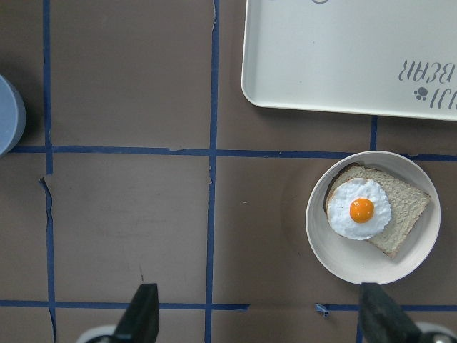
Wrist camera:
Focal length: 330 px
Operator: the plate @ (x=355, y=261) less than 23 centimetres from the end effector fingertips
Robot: No.
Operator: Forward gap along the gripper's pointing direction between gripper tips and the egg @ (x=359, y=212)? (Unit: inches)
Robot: Ignoring sideways offset, the egg @ (x=359, y=212) is ahead of the fingertips along the gripper's axis by 12 inches.
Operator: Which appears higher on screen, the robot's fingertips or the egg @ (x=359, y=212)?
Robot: The egg @ (x=359, y=212) is higher in the photo.
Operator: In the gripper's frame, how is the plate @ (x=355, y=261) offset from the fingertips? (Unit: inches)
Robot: The fingertips will meet the plate @ (x=355, y=261) after a gripper-frame move of 7 inches right, 5 inches down and 13 inches forward.
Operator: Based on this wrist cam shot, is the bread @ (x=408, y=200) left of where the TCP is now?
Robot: No.
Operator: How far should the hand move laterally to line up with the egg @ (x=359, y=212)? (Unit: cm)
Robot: To line the gripper up with the egg @ (x=359, y=212), it needs to move 17 centimetres right.
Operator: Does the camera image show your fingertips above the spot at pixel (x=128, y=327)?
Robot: Yes.
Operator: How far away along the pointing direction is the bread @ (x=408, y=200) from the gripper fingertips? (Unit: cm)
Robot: The forward distance from the fingertips along the gripper's axis to the bread @ (x=408, y=200) is 33 centimetres.
